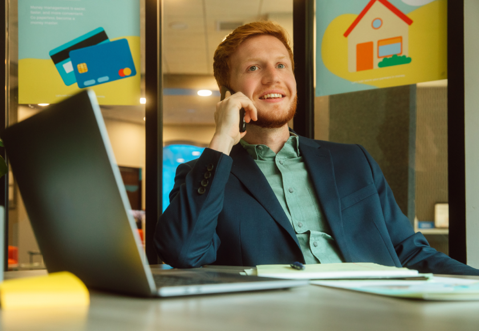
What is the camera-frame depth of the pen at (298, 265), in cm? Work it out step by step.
Edge pixels: (290, 264), (304, 267)
Real size across the view ≈ 3.2 cm
Apparent size = √((304 - 290)² + (267 - 264)²) = 14 px
Focal length ≈ 390 px
Distance from the camera = focal length × real size / apparent size = 390 × 3.2 / 14 = 89.1 cm
